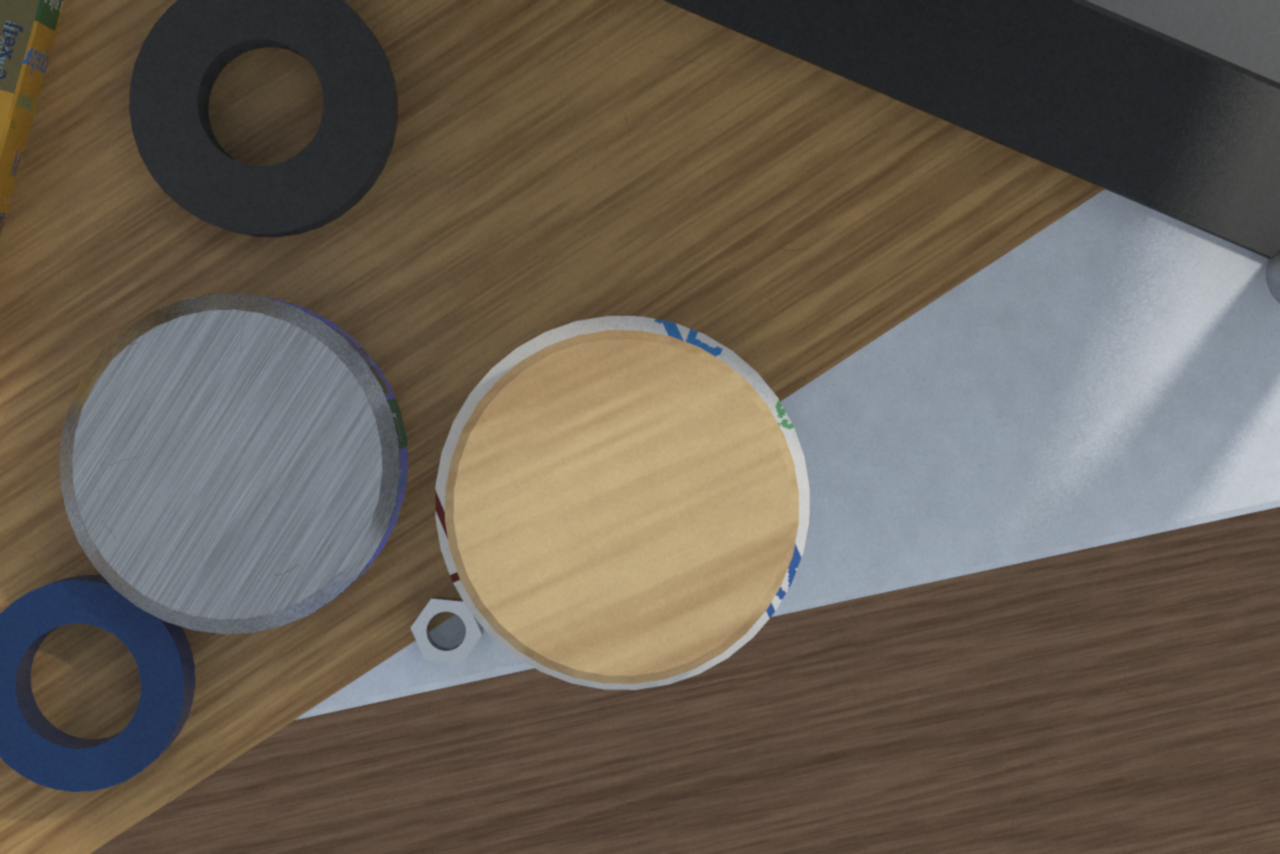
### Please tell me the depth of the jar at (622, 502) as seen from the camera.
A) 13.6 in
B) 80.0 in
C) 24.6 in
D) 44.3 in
C

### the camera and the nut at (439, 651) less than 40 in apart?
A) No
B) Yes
B

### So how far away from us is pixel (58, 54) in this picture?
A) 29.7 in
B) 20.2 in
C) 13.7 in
A

